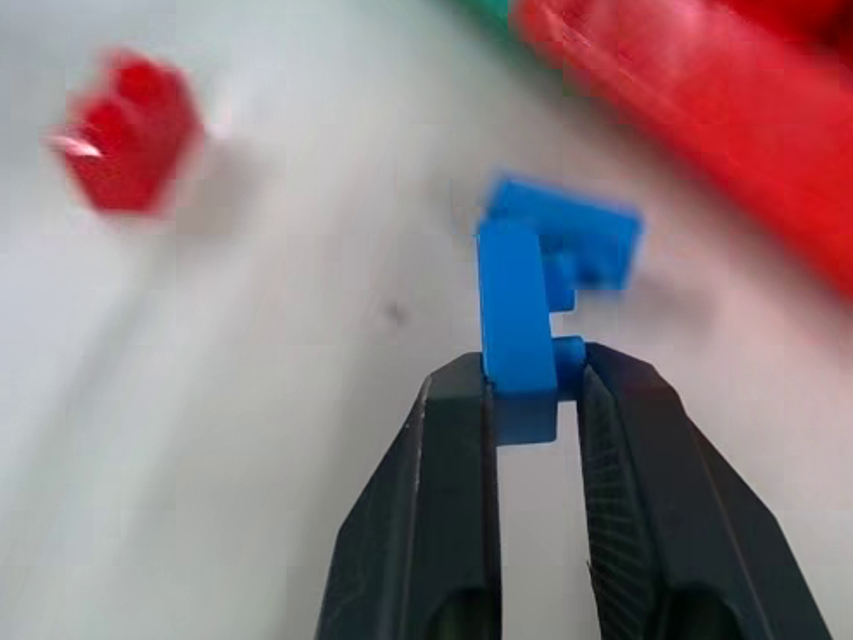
the red block at 125,137, width
Answer in mm.
I'd put it at 26 millimeters.

Where along the depth axis is the red block at 125,137, counting from the camera (mm)?
146 millimeters from the camera.

